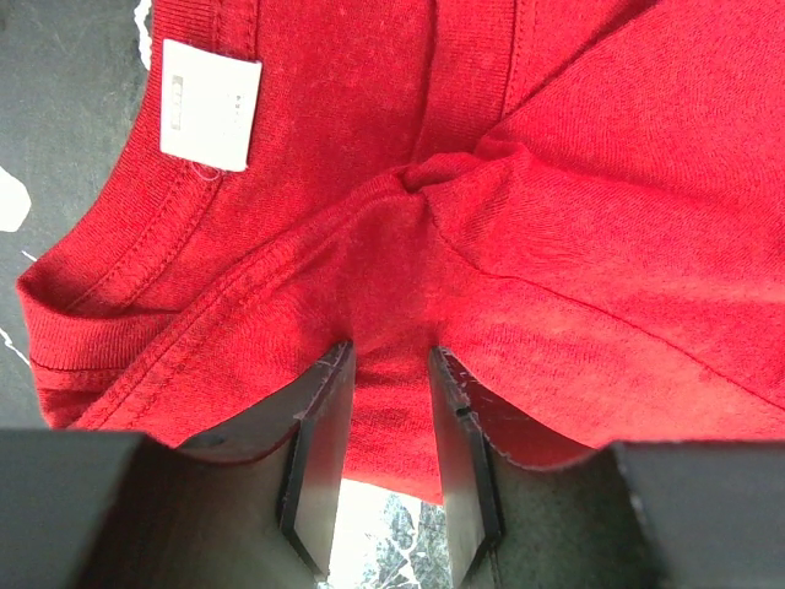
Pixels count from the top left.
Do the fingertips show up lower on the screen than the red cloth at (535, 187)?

Yes

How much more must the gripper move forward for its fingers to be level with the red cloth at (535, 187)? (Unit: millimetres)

18 mm

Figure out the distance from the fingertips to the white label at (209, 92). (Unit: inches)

3.5 in

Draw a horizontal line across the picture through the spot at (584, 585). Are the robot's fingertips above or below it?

Above

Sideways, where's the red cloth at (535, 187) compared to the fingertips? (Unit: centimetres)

Right 3.7 cm

